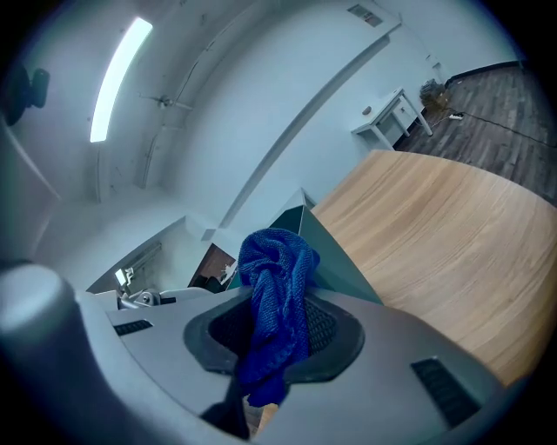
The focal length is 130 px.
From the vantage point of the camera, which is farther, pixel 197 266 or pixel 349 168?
pixel 197 266

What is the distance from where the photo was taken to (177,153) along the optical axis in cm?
204.9

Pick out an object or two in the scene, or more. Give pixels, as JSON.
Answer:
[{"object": "blue cloth", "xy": [274, 287]}]

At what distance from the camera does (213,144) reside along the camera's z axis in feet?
6.333

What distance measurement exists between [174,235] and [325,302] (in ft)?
13.145

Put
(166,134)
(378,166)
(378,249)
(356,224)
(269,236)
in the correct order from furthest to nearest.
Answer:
(166,134) > (378,166) > (356,224) > (378,249) > (269,236)

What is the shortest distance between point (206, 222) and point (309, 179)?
2.198m

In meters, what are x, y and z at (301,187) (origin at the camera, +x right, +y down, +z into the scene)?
(0.428, -0.559, 2.134)

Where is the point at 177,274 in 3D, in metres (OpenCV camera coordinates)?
(-3.372, 1.846, 3.758)

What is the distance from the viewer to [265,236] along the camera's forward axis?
0.361ft

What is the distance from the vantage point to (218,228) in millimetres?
2669

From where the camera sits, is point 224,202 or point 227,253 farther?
point 227,253

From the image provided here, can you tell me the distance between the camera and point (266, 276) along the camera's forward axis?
0.302ft

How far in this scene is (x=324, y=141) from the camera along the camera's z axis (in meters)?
1.777

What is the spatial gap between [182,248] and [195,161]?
239.8cm

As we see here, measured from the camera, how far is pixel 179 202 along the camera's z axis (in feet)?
8.148

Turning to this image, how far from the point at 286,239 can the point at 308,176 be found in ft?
7.030

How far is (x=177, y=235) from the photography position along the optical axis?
2.994 meters
